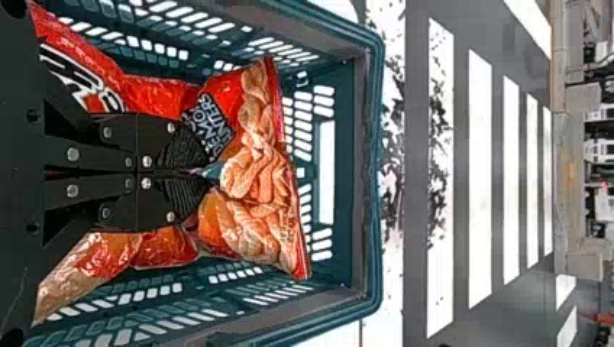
With the surface at (429, 272) as zero, what's the depth of the surface at (527, 260)?
a: 1.8 m
b: 1.2 m
=> a
What's the distance from my viewpoint to the surface at (419, 126)?
a: 1.1 m
b: 2.1 m
=> b
Is the surface at (432, 308) at less than 0.9 m from the camera?
a: Yes
b: No
=> b
Could you estimate how far the surface at (572, 83) is from the camera?
a: 19.6 m
b: 5.0 m
c: 7.9 m
d: 12.5 m
=> b
What's the depth of the surface at (397, 249) in this frame?
a: 1.9 m
b: 1.3 m
=> a
What's the z-distance of the surface at (523, 42) from the camera?
a: 1.1 m
b: 3.9 m
c: 2.1 m
=> b
